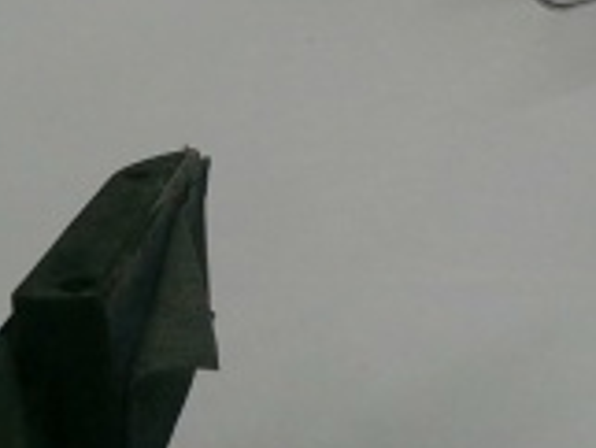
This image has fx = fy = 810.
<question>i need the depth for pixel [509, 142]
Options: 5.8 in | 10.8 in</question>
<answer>10.8 in</answer>
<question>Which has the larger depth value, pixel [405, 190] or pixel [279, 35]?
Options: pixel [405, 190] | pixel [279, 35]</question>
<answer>pixel [279, 35]</answer>
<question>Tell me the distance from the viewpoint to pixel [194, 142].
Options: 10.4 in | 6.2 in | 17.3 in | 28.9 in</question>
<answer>10.4 in</answer>
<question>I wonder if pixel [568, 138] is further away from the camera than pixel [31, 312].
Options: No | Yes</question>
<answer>Yes</answer>
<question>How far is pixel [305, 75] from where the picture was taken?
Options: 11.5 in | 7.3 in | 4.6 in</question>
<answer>11.5 in</answer>
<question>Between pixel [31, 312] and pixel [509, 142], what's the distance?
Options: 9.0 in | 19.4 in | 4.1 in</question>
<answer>9.0 in</answer>
